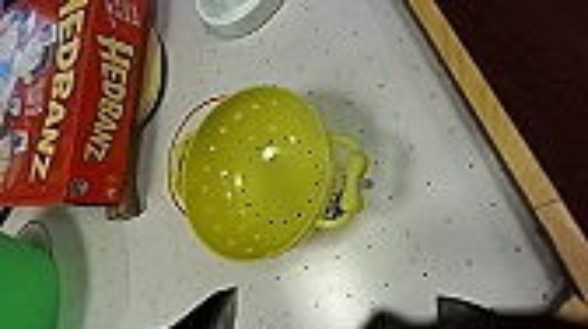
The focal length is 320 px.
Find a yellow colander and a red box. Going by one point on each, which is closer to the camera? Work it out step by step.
Yellow colander: pixel (253, 166), depth ≈ 26.3 cm
Red box: pixel (71, 40), depth ≈ 33.1 cm
Depths: 26.3 < 33.1
Answer: yellow colander
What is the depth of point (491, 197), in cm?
18.4
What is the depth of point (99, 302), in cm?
35.3
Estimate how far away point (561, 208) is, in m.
0.155
